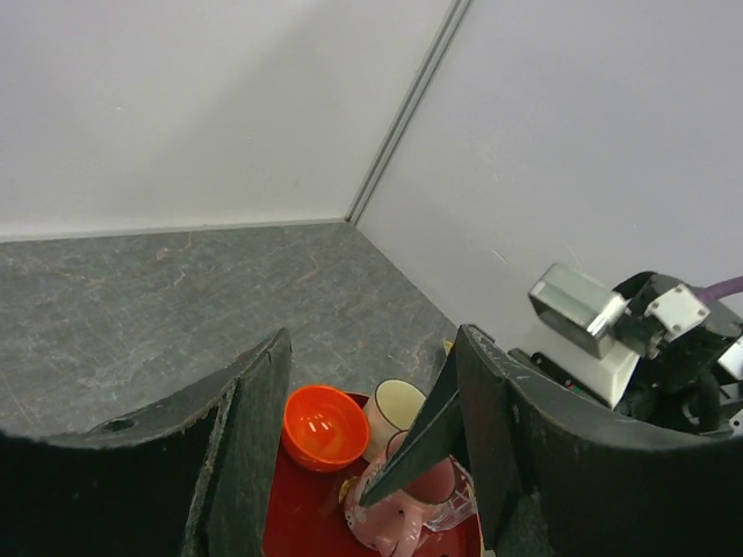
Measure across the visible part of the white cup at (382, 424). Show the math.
Real span ~ 11.4 cm
Edges: (363, 458), (407, 382)
Apparent span = sqrt((407 - 363)**2 + (458 - 382)**2) = 88 px
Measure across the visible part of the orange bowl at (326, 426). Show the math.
Real span ~ 10.9 cm
Edges: (325, 385), (325, 471)
Apparent span = 471 - 385 = 86 px
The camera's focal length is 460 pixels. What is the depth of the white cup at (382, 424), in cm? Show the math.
Depth = focal length * real span / apparent span = 460 * 11.4 / 88 = 59.6 cm
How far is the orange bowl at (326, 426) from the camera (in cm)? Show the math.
Depth = focal length * real span / apparent span = 460 * 10.9 / 86 = 58.3 cm
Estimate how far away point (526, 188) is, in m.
0.888
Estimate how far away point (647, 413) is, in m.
0.290
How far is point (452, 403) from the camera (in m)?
0.269
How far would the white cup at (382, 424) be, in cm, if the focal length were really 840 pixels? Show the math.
Depth = focal length * real span / apparent span = 840 * 11.4 / 88 = 108.8 cm
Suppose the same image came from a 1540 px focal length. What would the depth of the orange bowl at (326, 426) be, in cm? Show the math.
Depth = focal length * real span / apparent span = 1540 * 10.9 / 86 = 195.2 cm
